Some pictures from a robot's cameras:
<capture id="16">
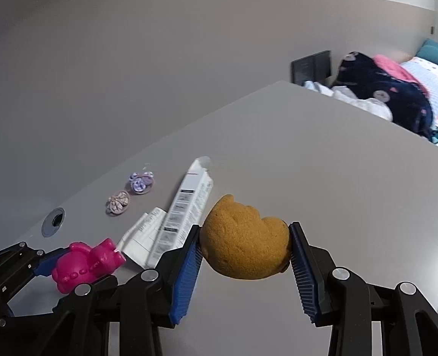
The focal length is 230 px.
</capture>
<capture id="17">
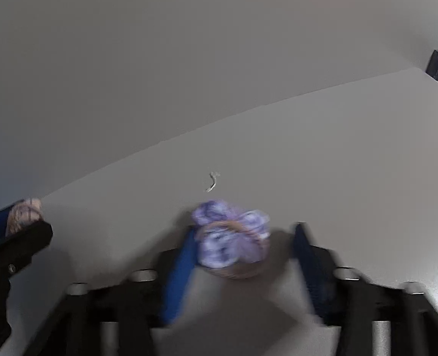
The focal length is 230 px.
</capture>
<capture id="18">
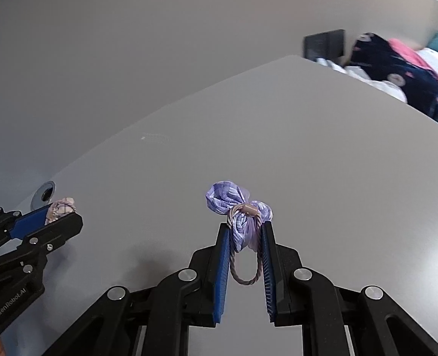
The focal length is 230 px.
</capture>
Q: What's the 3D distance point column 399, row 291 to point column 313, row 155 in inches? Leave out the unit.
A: 7.1
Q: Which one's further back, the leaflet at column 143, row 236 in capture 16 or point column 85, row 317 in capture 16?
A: leaflet at column 143, row 236 in capture 16
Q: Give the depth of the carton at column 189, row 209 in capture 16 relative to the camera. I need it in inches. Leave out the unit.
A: 10.6
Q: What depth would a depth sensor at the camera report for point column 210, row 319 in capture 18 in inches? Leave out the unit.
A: 2.5
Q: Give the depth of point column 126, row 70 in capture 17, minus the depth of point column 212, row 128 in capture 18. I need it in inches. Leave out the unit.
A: -7.7
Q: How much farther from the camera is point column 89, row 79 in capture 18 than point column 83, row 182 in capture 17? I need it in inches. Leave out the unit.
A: 5.0
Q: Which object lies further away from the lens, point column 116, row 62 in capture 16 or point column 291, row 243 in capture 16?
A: point column 116, row 62 in capture 16
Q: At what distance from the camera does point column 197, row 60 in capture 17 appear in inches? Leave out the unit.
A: 5.9
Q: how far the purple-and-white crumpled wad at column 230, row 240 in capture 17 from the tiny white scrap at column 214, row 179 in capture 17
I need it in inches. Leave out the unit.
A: 2.1
